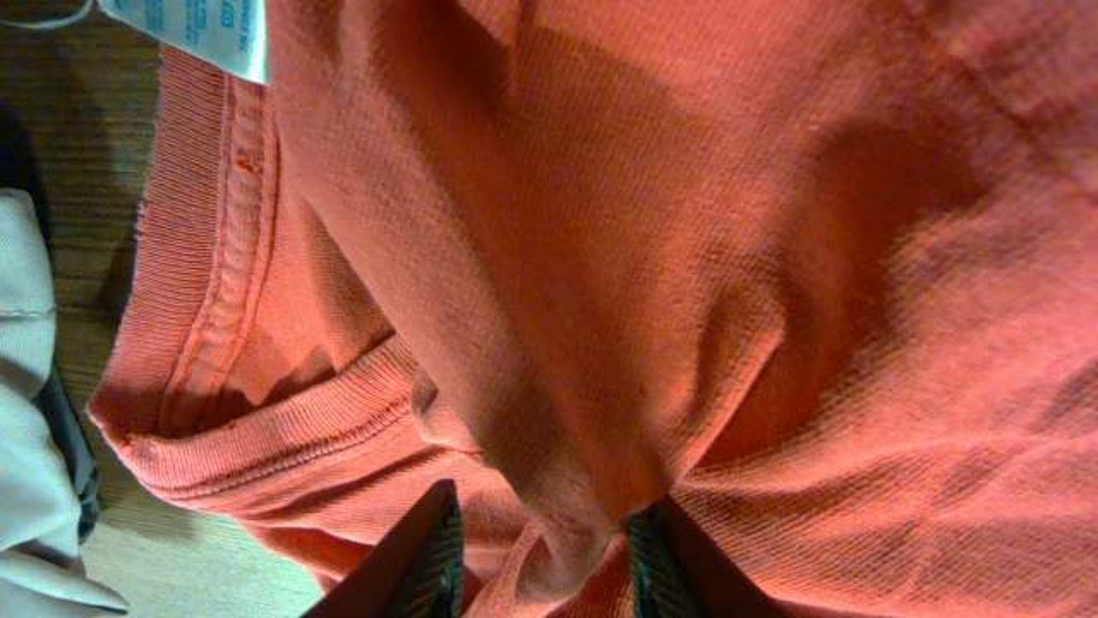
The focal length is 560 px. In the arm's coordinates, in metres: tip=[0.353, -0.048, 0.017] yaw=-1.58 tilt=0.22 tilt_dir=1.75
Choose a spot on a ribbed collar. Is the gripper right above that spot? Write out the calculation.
Ribbed collar: at (225, 258)
Spot straight below the gripper: (549, 495)
Offset right in the picture ≈ -0.069 m
Offset up in the picture ≈ 0.031 m
Picture right, in the arm's axes = (cos(yaw), sin(yaw)) = (cos(-1.58), sin(-1.58)) = (-0.009, -1.000)
Picture up, in the arm's axes = (-sin(yaw), cos(yaw)) = (1.000, -0.009)
Move = offset right * picture right + offset up * picture up = -0.069 * (-0.009, -1.000) + 0.031 * (1.000, -0.009) = (0.032, 0.069) m
New position = tip + move = (0.353, -0.048) + (0.032, 0.069) = (0.385, 0.021) m
Length of the move = sqrt(0.032^2 + 0.069^2) = 0.076 m
Lined up (within 0.02 m)? 0.076 >= 0.02, so no
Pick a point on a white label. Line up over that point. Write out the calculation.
White label: at (191, 26)
Spot straight below the gripper: (549, 495)
Offset right in the picture ≈ -0.062 m
Offset up in the picture ≈ 0.072 m
Picture right, in the arm's axes = (cos(yaw), sin(yaw)) = (cos(-1.58), sin(-1.58)) = (-0.009, -1.000)
Picture up, in the arm's axes = (-sin(yaw), cos(yaw)) = (1.000, -0.009)
Move = offset right * picture right + offset up * picture up = -0.062 * (-0.009, -1.000) + 0.072 * (1.000, -0.009) = (0.073, 0.061) m
New position = tip + move = (0.353, -0.048) + (0.073, 0.061) = (0.426, 0.013) m
Length of the move = sqrt(0.073^2 + 0.061^2) = 0.095 m
Lined up to begin with (within 0.02 m)? 0.095 >= 0.02, so no
